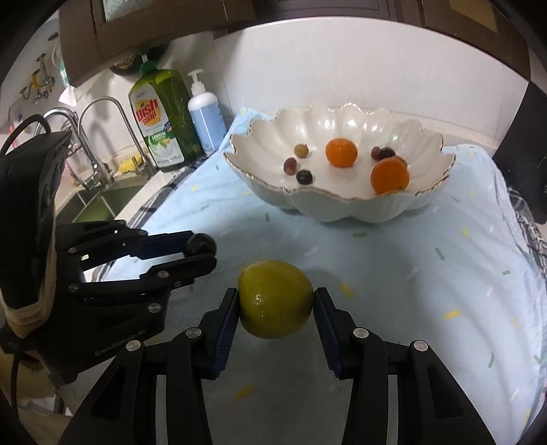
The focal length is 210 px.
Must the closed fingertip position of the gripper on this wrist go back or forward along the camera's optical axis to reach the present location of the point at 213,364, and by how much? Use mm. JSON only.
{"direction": "back", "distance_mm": 65}

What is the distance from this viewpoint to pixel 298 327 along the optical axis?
10.9 centimetres

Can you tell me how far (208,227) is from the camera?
0.786ft

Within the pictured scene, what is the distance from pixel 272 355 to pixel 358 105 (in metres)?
0.402

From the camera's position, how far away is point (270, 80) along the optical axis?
0.319 metres

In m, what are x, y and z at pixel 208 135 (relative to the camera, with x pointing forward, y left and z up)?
(0.361, 0.132, 0.194)

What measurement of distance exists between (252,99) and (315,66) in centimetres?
14.1

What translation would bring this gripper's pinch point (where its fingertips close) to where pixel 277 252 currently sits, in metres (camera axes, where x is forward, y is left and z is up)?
(0.070, 0.001, 0.020)

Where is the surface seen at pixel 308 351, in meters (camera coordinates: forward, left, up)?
(0.134, -0.023, -0.083)

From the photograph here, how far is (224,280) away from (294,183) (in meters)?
0.150

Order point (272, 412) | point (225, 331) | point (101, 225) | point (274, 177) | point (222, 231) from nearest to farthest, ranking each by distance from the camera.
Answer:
point (225, 331), point (272, 412), point (101, 225), point (222, 231), point (274, 177)

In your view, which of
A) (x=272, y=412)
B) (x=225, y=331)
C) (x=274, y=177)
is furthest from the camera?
(x=274, y=177)

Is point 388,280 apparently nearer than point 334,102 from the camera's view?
Yes

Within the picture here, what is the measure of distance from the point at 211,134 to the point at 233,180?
140 mm

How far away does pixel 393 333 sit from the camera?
127 mm

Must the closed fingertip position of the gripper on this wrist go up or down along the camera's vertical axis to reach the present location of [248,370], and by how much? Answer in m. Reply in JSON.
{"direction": "down", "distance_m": 0.062}

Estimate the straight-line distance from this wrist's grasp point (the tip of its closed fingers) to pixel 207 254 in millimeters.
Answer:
63

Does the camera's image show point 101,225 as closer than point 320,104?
Yes

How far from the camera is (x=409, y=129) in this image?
24.2cm

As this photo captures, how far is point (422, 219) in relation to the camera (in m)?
0.194

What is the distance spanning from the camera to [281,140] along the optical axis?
31.9 cm

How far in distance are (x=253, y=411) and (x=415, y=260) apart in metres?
0.184

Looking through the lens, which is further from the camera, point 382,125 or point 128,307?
point 382,125

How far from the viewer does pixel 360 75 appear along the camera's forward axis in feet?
0.878

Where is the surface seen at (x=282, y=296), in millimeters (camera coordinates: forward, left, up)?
(105, -3, -31)

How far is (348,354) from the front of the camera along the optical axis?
0.223 ft

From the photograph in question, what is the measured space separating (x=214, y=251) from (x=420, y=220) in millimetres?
212
